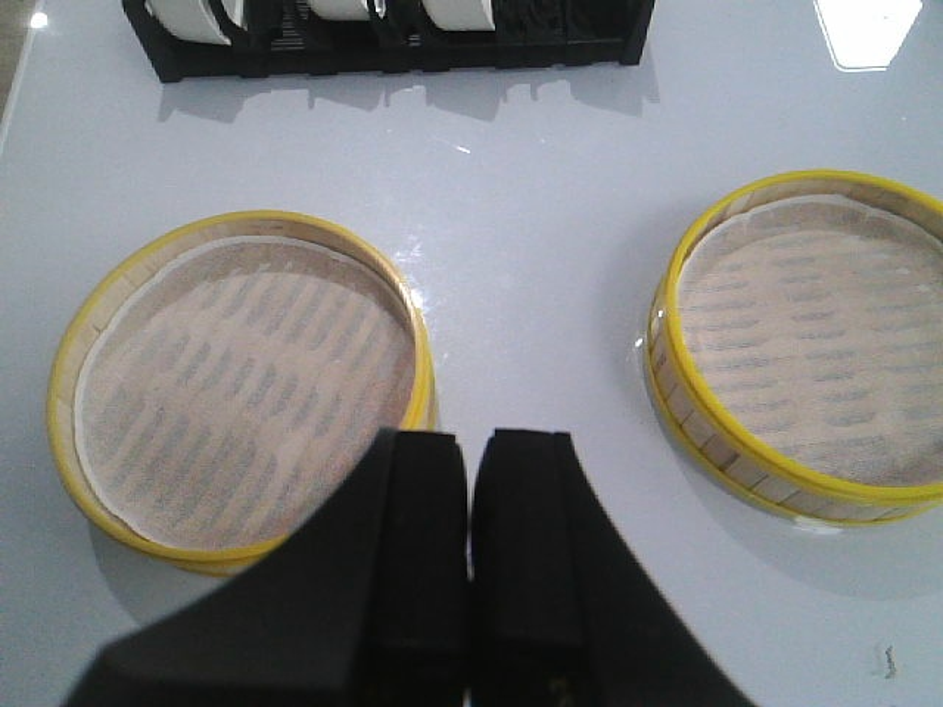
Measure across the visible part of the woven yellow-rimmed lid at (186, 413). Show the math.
Real size: about 21.7 cm
Opposite edges: (76, 499), (386, 260)
Apparent size = sqrt((386 - 76)^2 + (499 - 260)^2) = 391 px
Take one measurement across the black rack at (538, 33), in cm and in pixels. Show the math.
Real size: about 39.9 cm
Opposite edges: (140, 41), (643, 41)
Apparent size = 643 - 140 = 503 px
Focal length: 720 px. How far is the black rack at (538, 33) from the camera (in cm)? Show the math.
Distance from the camera = focal length * real size / apparent size = 720 * 39.9 / 503 = 57.1 cm
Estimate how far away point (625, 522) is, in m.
0.440
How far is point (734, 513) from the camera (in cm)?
44.1
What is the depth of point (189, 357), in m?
0.466
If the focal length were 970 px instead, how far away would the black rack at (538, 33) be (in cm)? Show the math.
Distance from the camera = focal length * real size / apparent size = 970 * 39.9 / 503 = 76.9 cm
